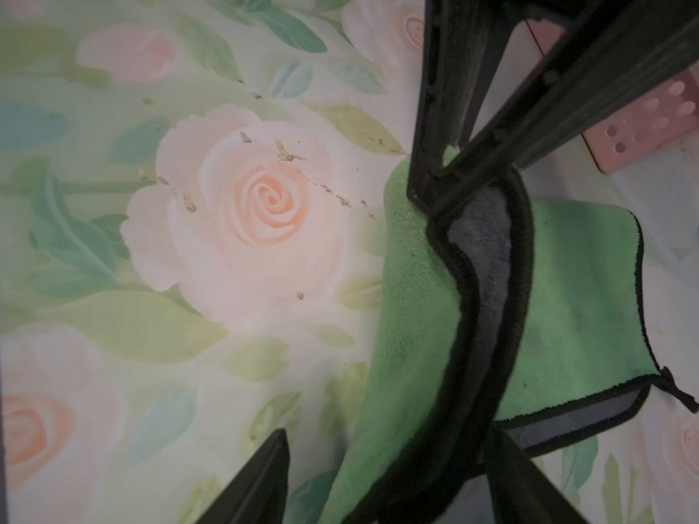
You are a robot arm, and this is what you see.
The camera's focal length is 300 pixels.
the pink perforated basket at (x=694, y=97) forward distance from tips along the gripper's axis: 17.1 centimetres
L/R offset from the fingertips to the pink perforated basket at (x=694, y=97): Right 21.6 centimetres
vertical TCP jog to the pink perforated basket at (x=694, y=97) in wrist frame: Up 9.4 centimetres
